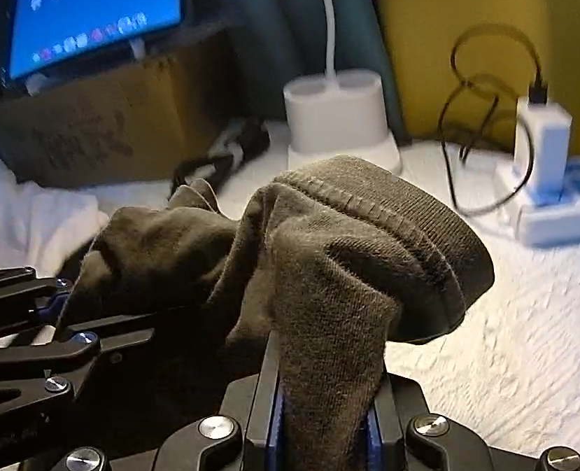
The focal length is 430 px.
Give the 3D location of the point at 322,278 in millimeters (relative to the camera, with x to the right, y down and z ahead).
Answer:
(8, 10, 103)

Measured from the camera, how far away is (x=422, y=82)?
0.37 metres

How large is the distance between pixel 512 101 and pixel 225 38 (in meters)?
0.30

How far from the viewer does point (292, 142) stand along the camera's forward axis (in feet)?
1.35

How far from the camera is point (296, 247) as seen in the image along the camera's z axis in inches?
4.31

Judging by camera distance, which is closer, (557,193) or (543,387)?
(543,387)

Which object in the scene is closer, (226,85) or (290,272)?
(290,272)

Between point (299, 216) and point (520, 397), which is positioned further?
point (520, 397)

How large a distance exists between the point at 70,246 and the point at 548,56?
42.5 cm

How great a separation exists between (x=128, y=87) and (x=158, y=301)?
29.8 cm

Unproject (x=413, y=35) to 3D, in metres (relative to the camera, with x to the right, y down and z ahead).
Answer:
(0.106, -0.176, 0.339)

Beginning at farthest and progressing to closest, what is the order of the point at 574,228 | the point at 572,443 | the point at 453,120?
the point at 453,120 → the point at 574,228 → the point at 572,443

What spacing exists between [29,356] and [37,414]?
0.03 m

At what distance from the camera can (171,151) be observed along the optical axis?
0.42 m

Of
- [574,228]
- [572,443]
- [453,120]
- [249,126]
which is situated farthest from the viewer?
[249,126]

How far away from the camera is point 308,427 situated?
0.09 m

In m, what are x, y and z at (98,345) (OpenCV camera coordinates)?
(-0.065, 0.037, 0.132)

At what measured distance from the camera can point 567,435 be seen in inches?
6.49

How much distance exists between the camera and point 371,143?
0.40 m

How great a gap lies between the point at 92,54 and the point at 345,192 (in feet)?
1.25

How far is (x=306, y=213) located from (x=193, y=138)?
34.3cm

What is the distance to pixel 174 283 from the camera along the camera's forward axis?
0.15 meters

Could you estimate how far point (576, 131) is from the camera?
308 mm
